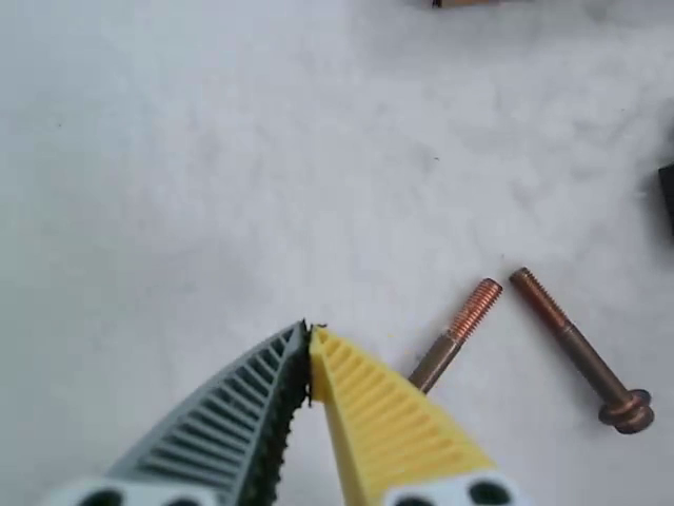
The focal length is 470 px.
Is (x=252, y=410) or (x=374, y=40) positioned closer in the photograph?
(x=252, y=410)

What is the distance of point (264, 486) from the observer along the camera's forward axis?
0.08 metres

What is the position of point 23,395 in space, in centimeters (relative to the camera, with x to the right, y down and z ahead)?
(-15.5, 6.9, 23.4)

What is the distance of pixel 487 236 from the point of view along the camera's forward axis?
8.34 inches

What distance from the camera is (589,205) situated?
0.20 metres

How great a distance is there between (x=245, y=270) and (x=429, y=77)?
0.12m

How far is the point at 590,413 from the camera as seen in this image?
199 millimetres

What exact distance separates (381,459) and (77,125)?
23.7 cm

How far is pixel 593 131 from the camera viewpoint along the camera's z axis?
0.21 m

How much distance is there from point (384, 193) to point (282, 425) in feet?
0.46

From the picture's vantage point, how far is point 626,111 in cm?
20.4

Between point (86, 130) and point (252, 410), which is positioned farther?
point (86, 130)

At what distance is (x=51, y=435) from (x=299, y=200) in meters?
0.17

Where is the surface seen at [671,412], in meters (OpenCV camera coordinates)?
(0.134, 0.063, 0.191)

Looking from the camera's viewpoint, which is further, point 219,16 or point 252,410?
point 219,16

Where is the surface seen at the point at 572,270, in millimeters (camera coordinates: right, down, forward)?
(100, 6, 204)

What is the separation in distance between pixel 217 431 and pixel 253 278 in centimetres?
13.6

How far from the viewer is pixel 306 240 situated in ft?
0.72

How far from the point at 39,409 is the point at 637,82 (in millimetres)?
314

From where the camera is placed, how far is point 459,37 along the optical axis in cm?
21.8

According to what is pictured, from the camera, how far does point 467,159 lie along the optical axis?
0.22m
